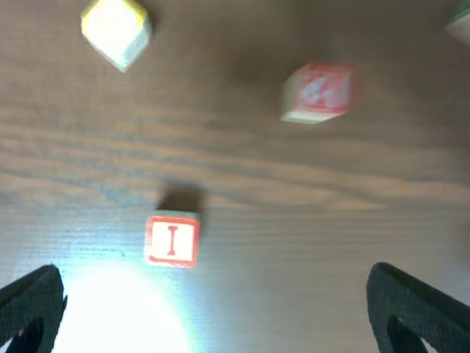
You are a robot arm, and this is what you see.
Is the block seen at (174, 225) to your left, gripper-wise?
yes

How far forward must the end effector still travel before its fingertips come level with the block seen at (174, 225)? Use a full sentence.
The block seen at (174, 225) lies ahead of the gripper tips, along the gripper axis, by 0.100m.

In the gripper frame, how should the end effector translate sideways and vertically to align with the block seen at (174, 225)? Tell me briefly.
Shift 0.023m left and 0.046m down.

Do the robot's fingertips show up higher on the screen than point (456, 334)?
Yes.

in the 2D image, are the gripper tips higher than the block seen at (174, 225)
No.

